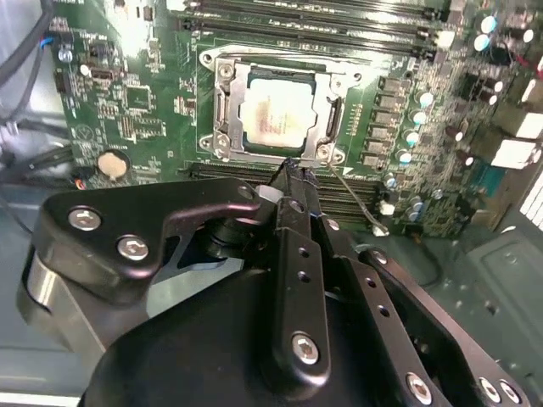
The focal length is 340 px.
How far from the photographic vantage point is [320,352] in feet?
0.206

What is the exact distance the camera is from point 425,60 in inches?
8.06

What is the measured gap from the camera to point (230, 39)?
0.199 meters

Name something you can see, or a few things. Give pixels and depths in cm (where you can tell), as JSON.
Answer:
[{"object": "silvery cpu cover", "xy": [333, 119], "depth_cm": 22.2}, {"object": "thin wire locking lever", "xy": [362, 209]}]

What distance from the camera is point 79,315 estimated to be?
6.4cm

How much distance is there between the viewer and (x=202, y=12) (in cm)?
18.9

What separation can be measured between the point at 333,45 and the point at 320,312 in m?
0.176

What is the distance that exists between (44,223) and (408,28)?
0.678ft

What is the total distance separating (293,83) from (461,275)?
0.556ft

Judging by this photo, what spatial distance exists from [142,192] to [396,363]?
0.233 feet

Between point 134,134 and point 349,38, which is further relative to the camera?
point 134,134

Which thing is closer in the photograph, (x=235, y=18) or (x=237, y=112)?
(x=235, y=18)

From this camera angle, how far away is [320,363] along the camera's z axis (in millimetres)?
61

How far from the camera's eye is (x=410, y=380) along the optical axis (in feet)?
0.213

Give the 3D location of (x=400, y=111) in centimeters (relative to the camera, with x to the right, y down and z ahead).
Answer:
(8.6, -6.0, 22.1)

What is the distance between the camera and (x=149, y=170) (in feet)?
0.810

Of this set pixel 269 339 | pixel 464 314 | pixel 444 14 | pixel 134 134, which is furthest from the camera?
pixel 134 134

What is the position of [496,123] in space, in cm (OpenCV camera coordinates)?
(14.8, -5.1, 21.7)
